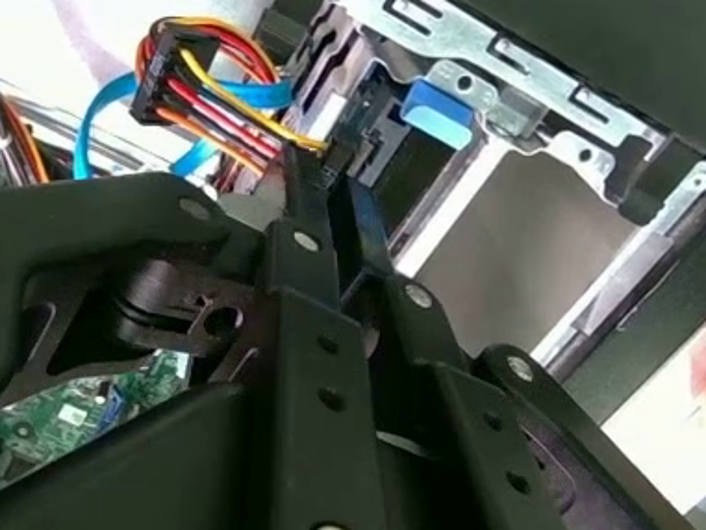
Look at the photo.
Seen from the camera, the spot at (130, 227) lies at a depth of 0.10 m.
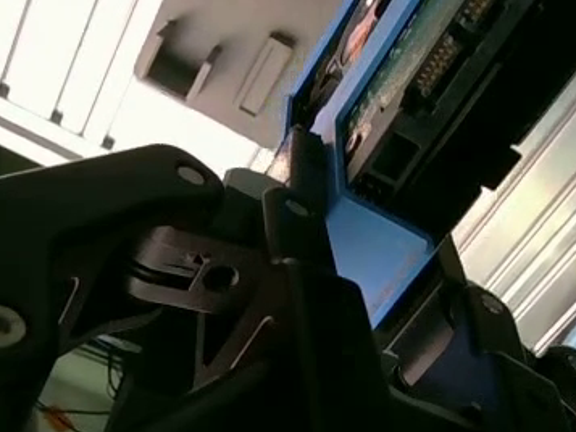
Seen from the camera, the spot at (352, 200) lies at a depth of 0.13 m.
